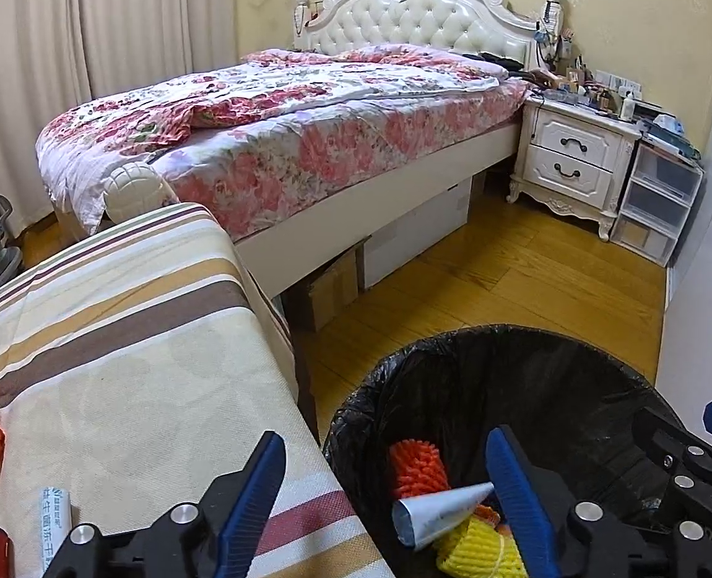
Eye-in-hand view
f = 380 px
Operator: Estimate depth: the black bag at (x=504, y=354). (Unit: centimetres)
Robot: 28.8
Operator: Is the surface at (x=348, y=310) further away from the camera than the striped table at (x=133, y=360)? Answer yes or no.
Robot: yes
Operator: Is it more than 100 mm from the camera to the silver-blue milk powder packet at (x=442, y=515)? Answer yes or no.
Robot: yes
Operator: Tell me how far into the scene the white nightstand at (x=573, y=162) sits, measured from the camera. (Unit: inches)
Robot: 56.6
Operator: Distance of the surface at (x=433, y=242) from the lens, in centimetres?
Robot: 143.1
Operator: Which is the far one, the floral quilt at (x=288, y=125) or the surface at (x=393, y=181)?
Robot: surface at (x=393, y=181)
